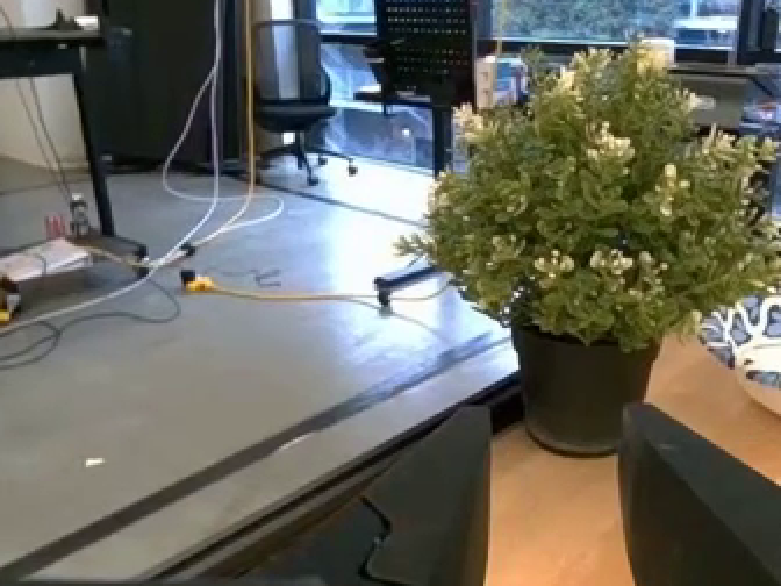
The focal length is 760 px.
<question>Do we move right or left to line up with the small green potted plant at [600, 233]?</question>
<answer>right</answer>
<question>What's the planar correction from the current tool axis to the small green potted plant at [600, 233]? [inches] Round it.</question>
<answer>1 right; 1 down</answer>
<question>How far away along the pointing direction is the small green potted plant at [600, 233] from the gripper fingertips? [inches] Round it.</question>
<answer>9</answer>
